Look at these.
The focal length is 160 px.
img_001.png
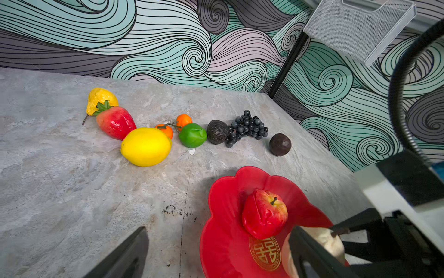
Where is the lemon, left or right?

Left

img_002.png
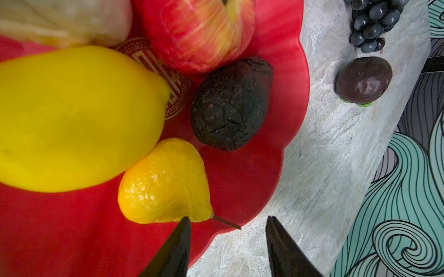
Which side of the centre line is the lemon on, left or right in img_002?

Left

